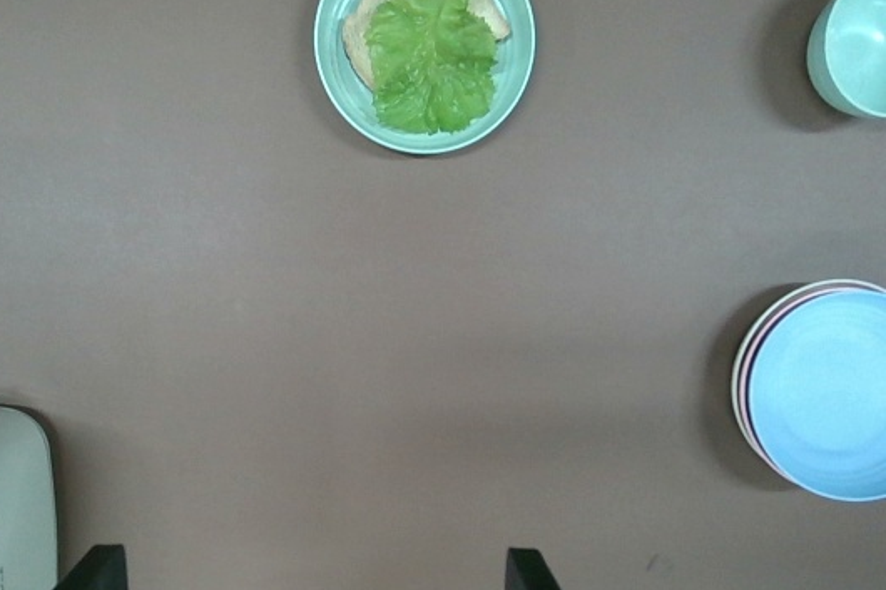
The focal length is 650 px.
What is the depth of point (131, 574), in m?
0.642
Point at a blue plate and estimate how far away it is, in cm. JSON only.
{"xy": [828, 393], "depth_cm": 62.6}
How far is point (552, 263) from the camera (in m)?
0.622
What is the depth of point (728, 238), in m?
0.626
